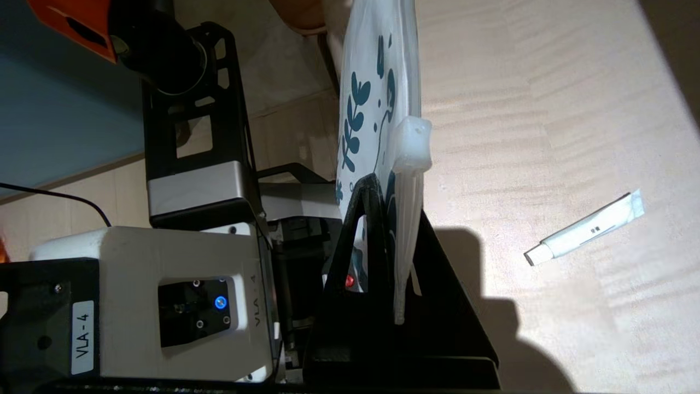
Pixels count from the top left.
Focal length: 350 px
Q1. I want to know how far the bag near (360, 98) is from the camera. [centimetres]
A1. 12.9

Q2. Is point (569, 54) in front of point (650, 315), as seen from the camera?
A2. No.

Q3. How far is point (128, 147) from where the picture was taken (centimetres)?
A3. 116.3

Q4. I'm wondering how far point (650, 315) is from the bag near (360, 98). [centimetres]
A4. 21.2

Q5. Range to point (62, 181) (centimetres)?
A5. 130.4

Q6. I wonder if point (292, 197) is further away from the camera than point (29, 283).
A6. Yes.

Q7. i need the depth for point (260, 159)
[centimetres]
A7. 114.6

Q8. Now find how far point (128, 147) is from point (292, 197). [centimetres]
A8. 72.3

